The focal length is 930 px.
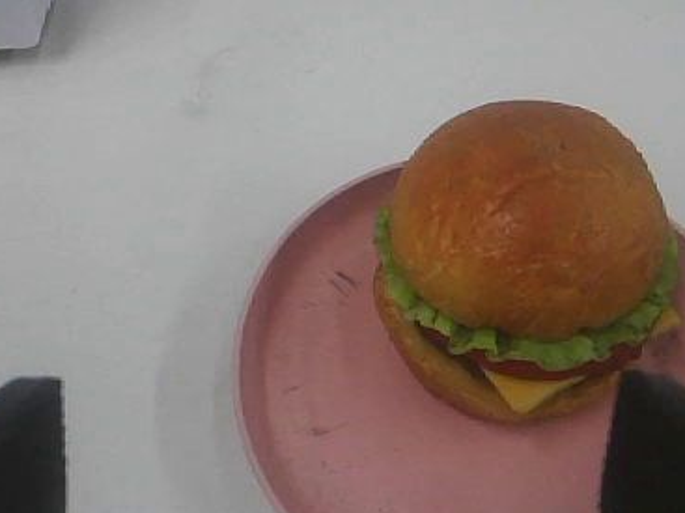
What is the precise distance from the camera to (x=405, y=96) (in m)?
0.496

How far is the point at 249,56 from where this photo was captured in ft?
1.701

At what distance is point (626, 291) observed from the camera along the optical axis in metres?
0.318

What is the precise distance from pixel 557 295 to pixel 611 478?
192 millimetres

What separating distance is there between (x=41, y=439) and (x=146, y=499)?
0.267 m

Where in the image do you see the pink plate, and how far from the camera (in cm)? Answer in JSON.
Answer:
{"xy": [353, 426], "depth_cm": 36.9}

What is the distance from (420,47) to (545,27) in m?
0.074

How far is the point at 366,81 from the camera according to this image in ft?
1.653

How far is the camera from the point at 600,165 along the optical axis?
31.3 cm

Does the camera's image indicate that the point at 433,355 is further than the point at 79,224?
No

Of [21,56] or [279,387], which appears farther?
[21,56]

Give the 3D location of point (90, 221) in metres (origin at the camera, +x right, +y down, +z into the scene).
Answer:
(-0.122, -0.017, 0.449)

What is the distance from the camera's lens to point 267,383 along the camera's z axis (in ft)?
1.238

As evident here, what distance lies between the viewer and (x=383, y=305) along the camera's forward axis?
37.2cm

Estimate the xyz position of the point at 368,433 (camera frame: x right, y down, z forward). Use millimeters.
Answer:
(10, 69, 368)

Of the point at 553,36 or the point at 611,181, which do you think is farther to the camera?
the point at 553,36

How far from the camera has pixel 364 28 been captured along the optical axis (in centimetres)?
53.1

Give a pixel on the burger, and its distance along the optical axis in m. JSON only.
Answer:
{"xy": [531, 247], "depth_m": 0.306}

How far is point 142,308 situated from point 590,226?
0.206 meters
